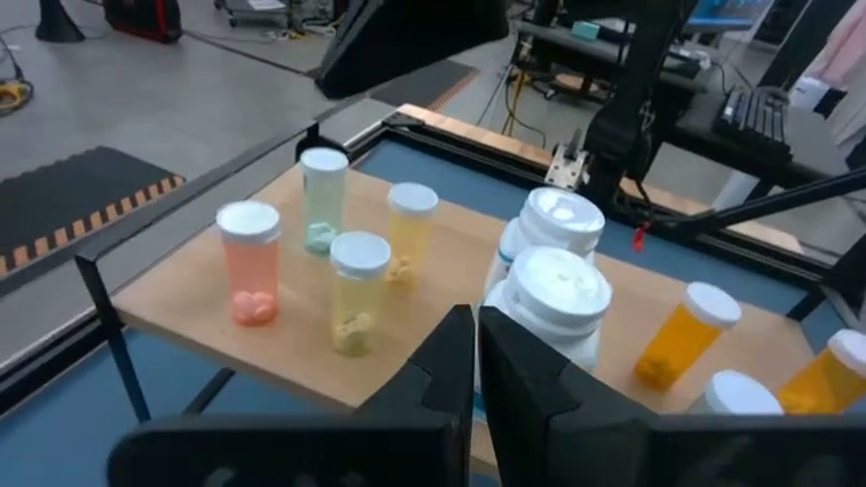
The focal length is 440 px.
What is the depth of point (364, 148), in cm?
70.8
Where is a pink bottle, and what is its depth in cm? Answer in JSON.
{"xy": [248, 218], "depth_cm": 19.9}
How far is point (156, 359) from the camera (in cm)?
36.2
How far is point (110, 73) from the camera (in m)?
2.643
